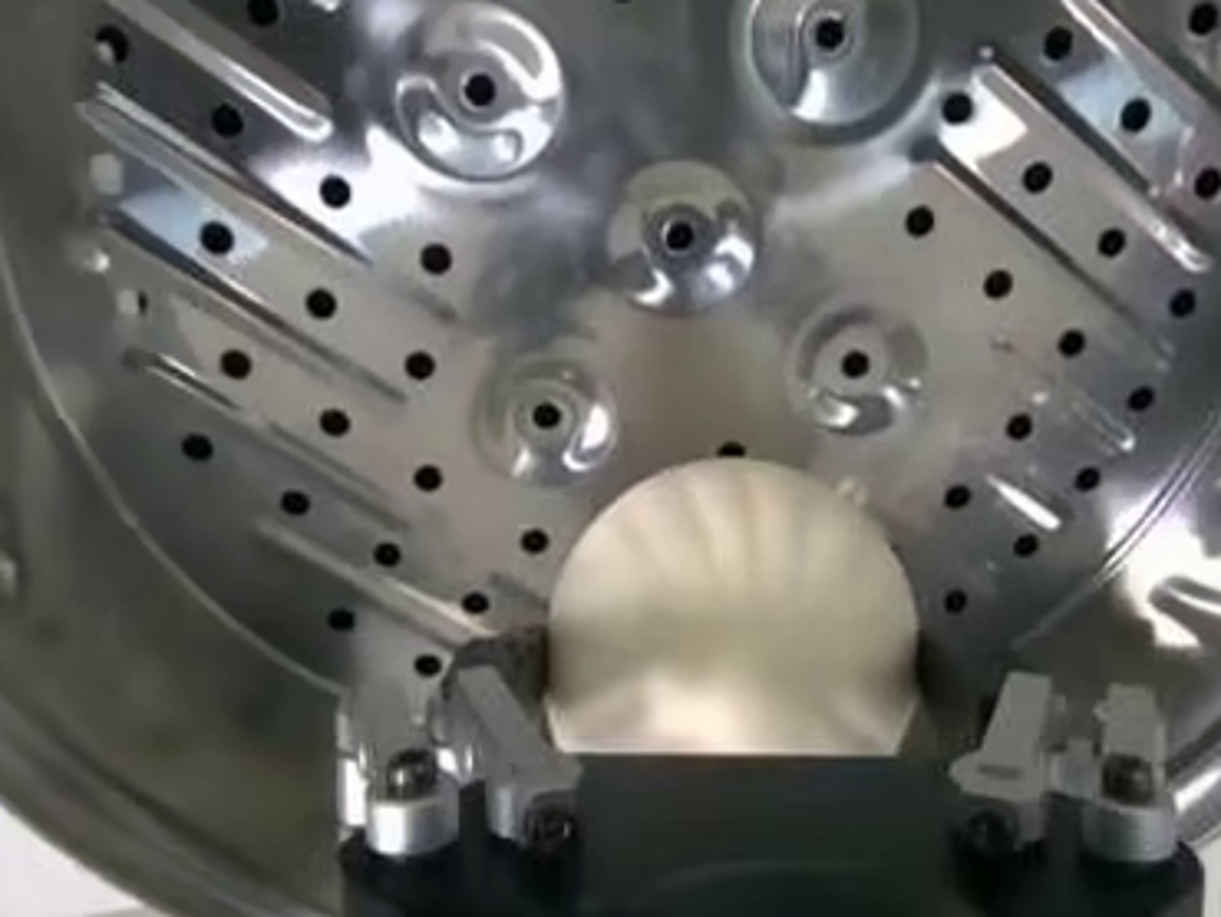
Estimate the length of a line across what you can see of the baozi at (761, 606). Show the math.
True size ≈ 7.8 cm
Endpoints: (552, 606), (915, 606)
Size in pixels = 915 − 552 = 363 px
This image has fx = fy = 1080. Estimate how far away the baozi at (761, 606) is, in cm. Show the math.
Distance from the camera = focal length × true size / size in pixels = 1080 × 7.8 / 363 = 23.2 cm
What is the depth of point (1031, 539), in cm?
27.5
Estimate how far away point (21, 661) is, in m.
0.19
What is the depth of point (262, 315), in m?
0.24
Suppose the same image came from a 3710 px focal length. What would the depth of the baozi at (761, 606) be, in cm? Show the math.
Distance from the camera = focal length × true size / size in pixels = 3710 × 7.8 / 363 = 79.7 cm
